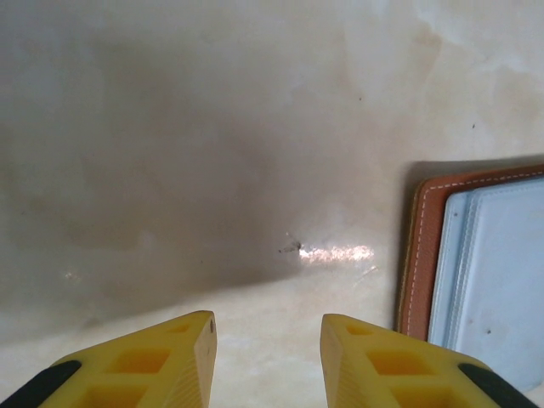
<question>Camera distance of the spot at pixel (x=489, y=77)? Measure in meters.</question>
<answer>Around 0.106 m</answer>
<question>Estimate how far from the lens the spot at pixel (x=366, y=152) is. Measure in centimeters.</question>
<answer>Around 10.4 cm</answer>
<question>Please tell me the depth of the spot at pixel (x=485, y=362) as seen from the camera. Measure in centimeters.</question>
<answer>Around 13.3 cm</answer>
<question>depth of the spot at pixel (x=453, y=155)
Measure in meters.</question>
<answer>Around 0.112 m</answer>
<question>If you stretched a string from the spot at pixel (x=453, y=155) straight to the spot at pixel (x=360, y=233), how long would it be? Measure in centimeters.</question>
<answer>Around 4.1 cm</answer>
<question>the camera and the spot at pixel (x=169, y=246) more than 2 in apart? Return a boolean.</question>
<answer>True</answer>
